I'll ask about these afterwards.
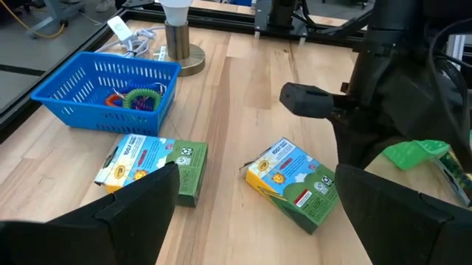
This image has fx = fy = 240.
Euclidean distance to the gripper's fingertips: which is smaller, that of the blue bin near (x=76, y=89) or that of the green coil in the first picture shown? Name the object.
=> The green coil.
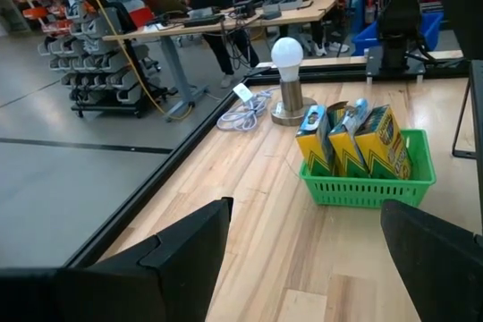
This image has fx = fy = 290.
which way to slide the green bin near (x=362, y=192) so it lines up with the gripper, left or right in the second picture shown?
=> Left.
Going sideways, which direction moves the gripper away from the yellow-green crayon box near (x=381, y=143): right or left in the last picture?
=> Left.
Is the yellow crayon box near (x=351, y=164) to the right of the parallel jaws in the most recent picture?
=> Yes.
